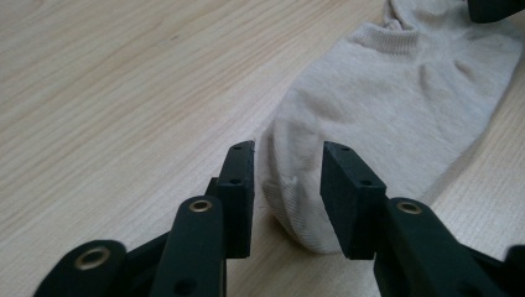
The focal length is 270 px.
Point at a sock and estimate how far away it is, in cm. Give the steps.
Position in the image: (396, 97)
Edges: (311, 65), (450, 166)
Size in the image = √((450 − 311)² + (166 − 65)²) = 172 px
Physical size ≈ 9.4 cm
Depth = focal length × physical size / size in the image = 270 × 9.4 / 172 = 14.8 cm
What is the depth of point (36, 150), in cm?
14.8
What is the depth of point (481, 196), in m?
0.130
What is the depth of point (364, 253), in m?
0.075
